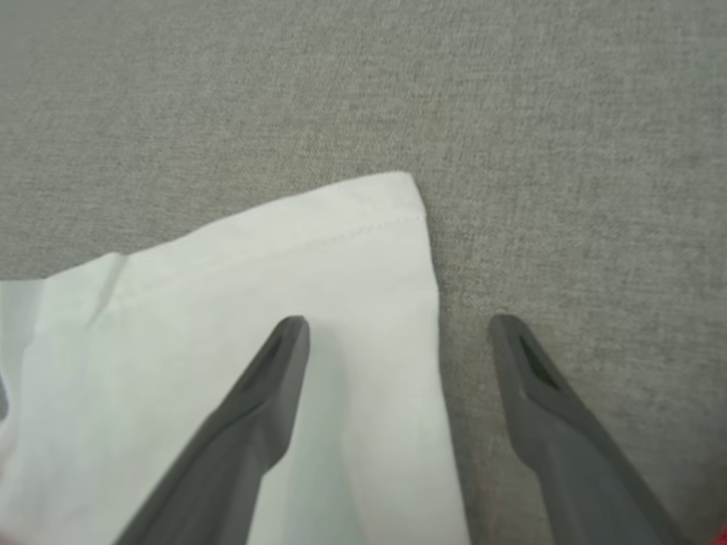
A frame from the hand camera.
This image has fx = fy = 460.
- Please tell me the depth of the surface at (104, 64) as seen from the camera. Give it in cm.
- It's roughly 18.1 cm from the lens.
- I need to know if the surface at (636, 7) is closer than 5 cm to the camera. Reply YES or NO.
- NO.
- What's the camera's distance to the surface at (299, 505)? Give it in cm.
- 10.6 cm.
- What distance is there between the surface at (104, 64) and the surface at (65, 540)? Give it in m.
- About 0.163 m, straight-line.
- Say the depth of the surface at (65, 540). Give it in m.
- Estimated at 0.117 m.
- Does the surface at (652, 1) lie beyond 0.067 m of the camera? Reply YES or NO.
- YES.
